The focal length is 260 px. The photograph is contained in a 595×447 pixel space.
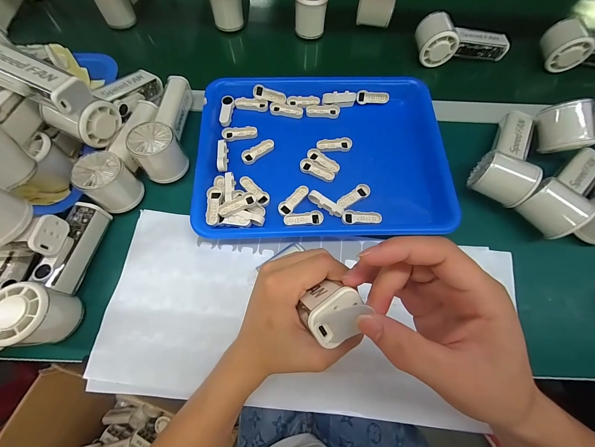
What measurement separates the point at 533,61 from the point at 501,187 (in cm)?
32.0

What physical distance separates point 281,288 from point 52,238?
260 millimetres

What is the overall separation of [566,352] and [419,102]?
15.57 inches

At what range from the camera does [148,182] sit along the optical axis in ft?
1.157

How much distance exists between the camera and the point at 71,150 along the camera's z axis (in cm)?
34.7

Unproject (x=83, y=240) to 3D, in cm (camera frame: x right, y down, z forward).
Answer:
(-24.7, 2.0, 29.6)

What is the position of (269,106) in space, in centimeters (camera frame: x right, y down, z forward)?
(-4.2, -17.9, 39.4)

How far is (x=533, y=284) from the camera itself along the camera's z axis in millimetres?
363

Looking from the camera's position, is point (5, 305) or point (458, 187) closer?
point (5, 305)

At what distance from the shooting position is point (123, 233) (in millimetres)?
330

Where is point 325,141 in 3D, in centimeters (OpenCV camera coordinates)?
(4.0, -11.8, 37.0)

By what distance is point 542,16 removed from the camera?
26.25 inches

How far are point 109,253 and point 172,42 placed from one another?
2.701 feet

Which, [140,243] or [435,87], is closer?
[140,243]

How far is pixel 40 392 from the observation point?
0.550m

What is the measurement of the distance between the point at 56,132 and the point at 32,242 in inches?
6.30

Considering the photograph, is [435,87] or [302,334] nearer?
[302,334]

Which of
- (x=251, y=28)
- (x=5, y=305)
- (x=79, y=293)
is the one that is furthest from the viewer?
(x=251, y=28)

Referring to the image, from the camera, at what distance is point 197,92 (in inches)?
15.87

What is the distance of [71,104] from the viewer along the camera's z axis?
27.2 centimetres

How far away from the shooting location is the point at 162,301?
1.002 feet

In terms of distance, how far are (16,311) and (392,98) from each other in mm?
519

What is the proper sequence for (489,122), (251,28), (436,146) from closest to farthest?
(436,146) → (489,122) → (251,28)
